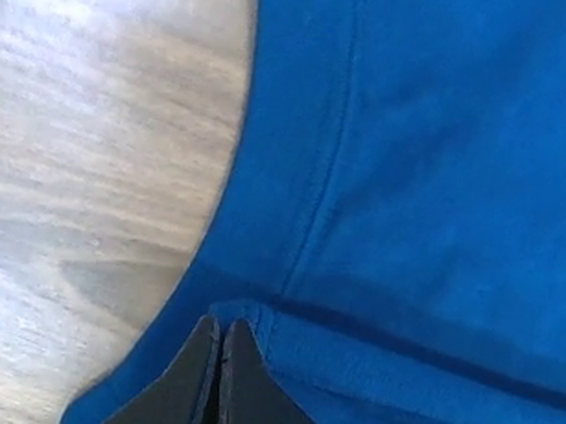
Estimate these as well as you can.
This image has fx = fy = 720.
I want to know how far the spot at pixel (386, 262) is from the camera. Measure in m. About 0.182 m.
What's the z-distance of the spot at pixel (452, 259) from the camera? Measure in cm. Looks like 18.4 cm.
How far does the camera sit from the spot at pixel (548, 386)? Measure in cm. Close to 19.3 cm.
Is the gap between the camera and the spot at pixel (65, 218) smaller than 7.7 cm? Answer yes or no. No
